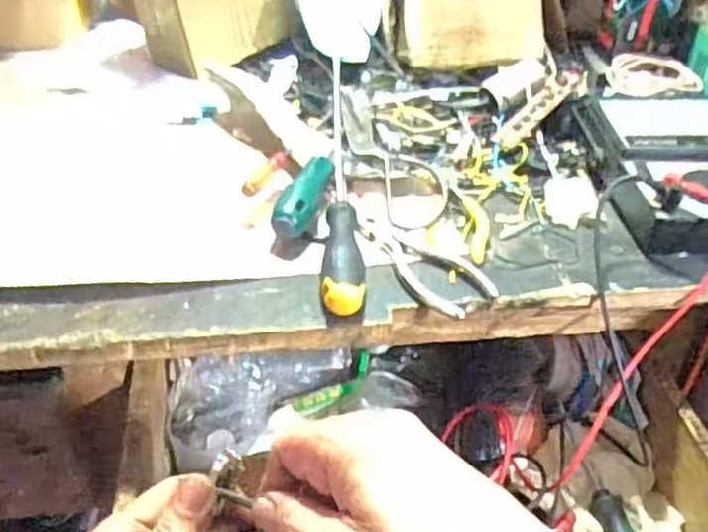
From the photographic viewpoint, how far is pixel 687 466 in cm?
46.6

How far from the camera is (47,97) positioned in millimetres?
671

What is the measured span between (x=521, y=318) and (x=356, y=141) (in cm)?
20.0

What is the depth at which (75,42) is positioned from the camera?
759 millimetres

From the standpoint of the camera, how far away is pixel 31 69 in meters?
0.717

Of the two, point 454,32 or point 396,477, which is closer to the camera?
point 396,477

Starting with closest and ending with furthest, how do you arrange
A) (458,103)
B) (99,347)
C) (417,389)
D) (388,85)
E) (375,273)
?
1. (99,347)
2. (375,273)
3. (417,389)
4. (458,103)
5. (388,85)

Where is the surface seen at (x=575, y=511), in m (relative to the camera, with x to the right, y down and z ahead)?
(0.158, 0.175, 0.479)

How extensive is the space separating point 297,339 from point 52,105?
1.333 feet

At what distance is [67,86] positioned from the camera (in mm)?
692

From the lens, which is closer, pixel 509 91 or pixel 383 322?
pixel 383 322

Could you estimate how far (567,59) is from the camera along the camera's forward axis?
728mm

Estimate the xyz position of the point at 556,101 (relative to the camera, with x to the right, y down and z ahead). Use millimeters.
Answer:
(182, -147, 606)

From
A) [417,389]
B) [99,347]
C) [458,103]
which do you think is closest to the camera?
[99,347]

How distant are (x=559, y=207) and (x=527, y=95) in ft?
0.462

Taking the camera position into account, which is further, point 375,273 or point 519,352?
point 519,352

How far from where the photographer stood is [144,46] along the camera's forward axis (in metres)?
0.745

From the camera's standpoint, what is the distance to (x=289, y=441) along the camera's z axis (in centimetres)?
29.6

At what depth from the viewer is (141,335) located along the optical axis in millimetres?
408

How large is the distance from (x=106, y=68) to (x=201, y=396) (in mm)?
389

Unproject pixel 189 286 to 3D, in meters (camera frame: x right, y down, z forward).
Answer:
(-0.109, 0.014, 0.448)

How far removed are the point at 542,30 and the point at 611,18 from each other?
0.071m

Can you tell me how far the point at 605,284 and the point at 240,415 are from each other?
0.288m
